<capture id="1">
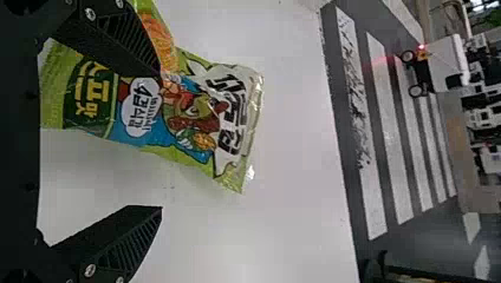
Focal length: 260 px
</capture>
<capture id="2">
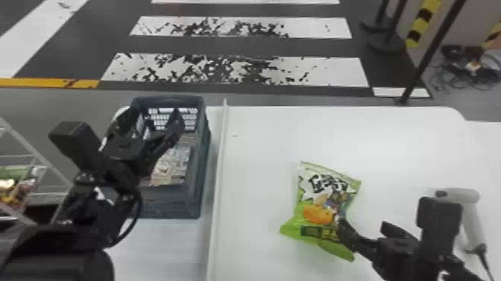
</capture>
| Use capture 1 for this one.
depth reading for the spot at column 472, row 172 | 20 ft. |
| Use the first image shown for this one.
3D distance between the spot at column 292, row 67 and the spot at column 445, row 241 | 16 ft. |
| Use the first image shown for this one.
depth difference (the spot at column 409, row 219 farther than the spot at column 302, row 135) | 8 ft. |
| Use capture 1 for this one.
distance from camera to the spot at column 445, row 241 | 13 ft. |
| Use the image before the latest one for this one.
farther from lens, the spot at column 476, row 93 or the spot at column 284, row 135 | The spot at column 476, row 93. |
